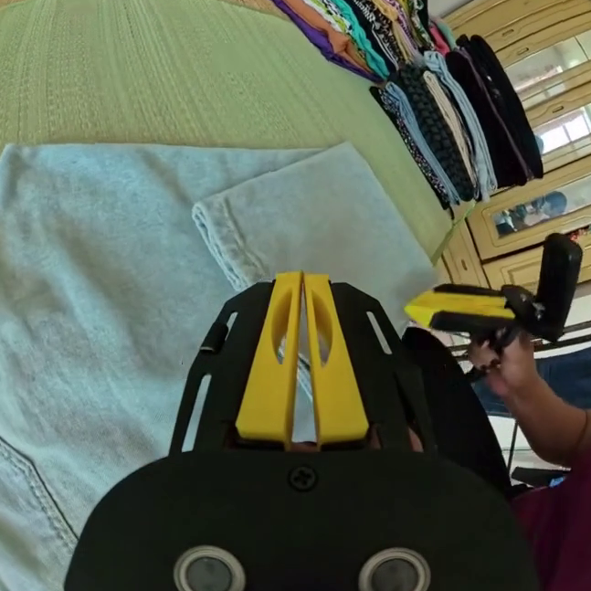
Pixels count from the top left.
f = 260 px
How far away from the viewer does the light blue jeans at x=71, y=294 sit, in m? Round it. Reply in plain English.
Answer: Its depth is about 0.15 m.
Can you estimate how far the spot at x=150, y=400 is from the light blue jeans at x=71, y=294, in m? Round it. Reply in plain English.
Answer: Estimated: 0.10 m.
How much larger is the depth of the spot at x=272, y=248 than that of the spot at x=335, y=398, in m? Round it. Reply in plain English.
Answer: Approximately 0.21 m.
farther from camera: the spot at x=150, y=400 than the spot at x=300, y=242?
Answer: no
